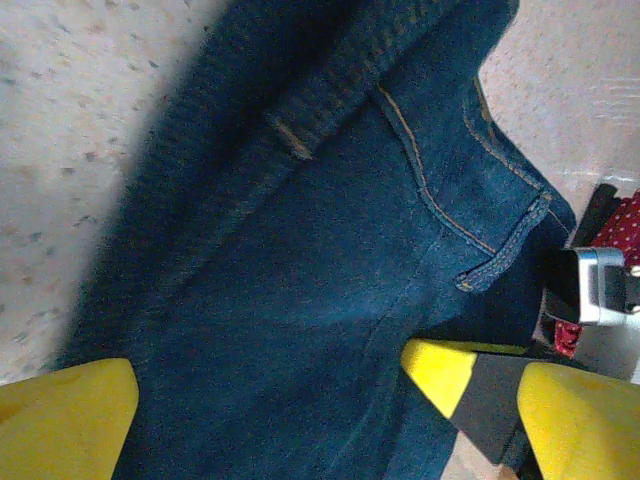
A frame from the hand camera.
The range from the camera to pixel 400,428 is 21.4 cm.
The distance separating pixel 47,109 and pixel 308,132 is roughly 7.5 cm.
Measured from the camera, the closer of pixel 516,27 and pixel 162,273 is pixel 162,273.
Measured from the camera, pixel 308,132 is 13.5 cm away.
